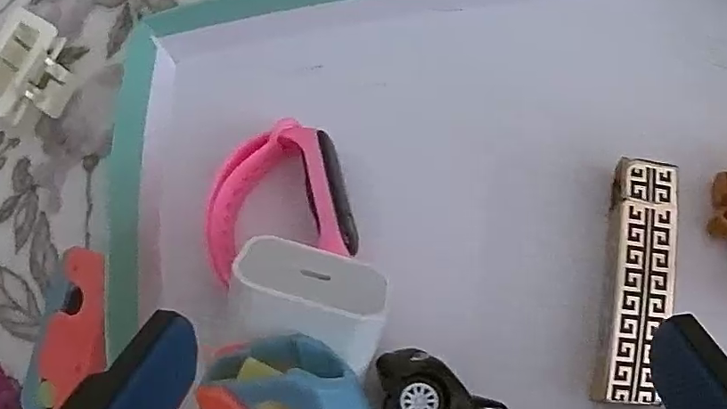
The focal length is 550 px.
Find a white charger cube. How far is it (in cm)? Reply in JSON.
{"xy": [287, 284], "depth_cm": 13.5}
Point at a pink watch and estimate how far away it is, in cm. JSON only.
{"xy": [253, 159], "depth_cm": 18.2}
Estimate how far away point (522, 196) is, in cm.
18.8
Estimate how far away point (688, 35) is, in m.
0.210
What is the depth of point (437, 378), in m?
0.137
